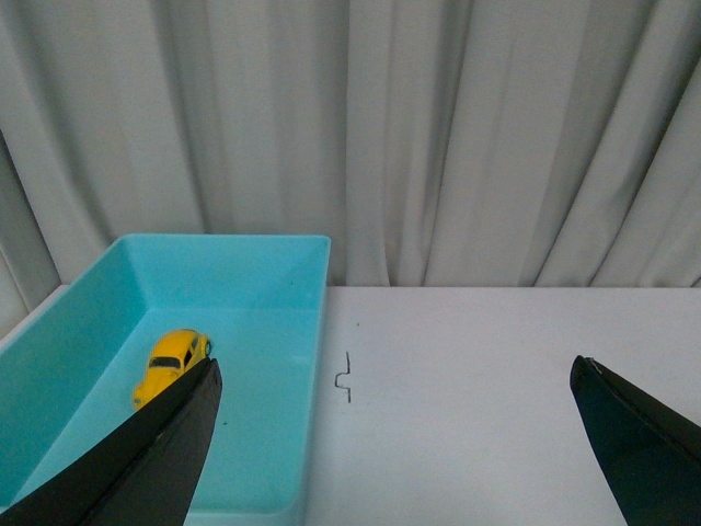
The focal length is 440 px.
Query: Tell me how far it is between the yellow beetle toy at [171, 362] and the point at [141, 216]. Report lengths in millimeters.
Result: 211 mm
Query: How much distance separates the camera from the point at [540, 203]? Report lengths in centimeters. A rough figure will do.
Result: 52 cm
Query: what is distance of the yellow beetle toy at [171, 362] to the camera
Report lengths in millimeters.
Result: 413 mm
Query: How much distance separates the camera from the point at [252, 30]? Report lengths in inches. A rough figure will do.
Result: 17 in
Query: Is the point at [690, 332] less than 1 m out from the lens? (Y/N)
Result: Y
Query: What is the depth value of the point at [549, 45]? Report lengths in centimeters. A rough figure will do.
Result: 43 cm
